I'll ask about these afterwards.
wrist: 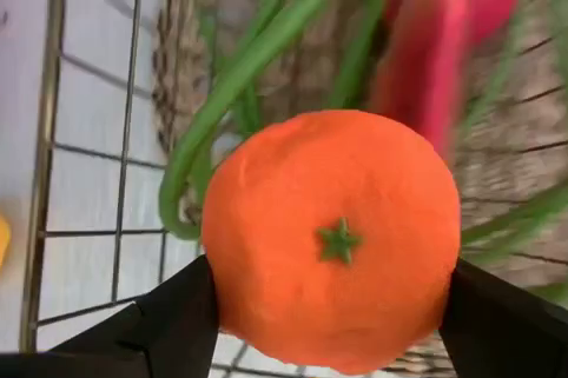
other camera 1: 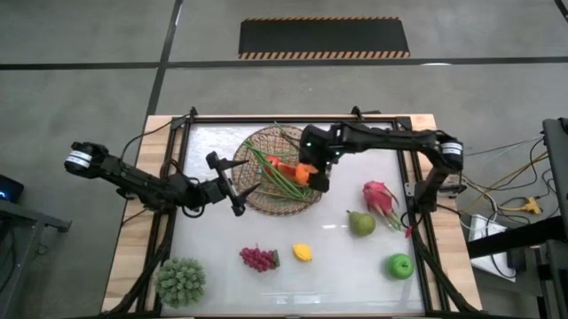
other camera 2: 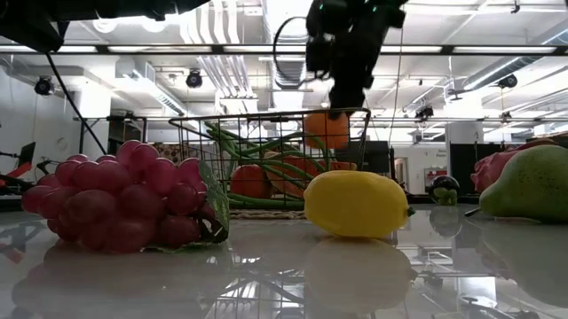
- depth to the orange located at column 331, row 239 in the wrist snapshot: 3 inches
